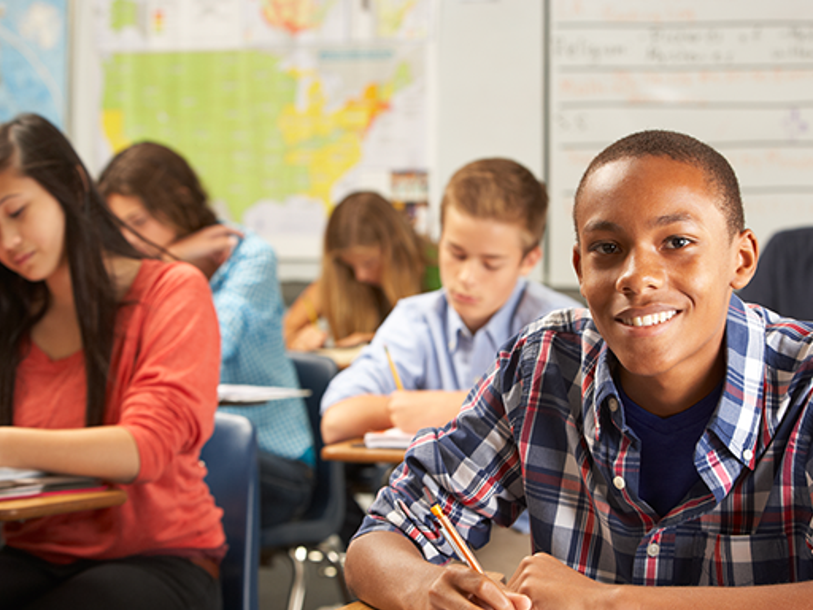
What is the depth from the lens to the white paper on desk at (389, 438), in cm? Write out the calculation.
Opposite edges: (363, 437), (413, 438)
True size parallel to the image plane ≈ 10.2 cm
Size in pixels = √((413 − 363)² + (438 − 437)²) = 50 px
Focal length ≈ 970 px
Distance = focal length × true size / size in pixels = 970 × 10.2 / 50 = 197.9 cm
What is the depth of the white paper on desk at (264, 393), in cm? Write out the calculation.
Opposite edges: (217, 394), (311, 394)
True size parallel to the image plane ≈ 21.2 cm
Size in pixels = 311 − 217 = 94 px
Distance = focal length × true size / size in pixels = 970 × 21.2 / 94 = 218.8 cm
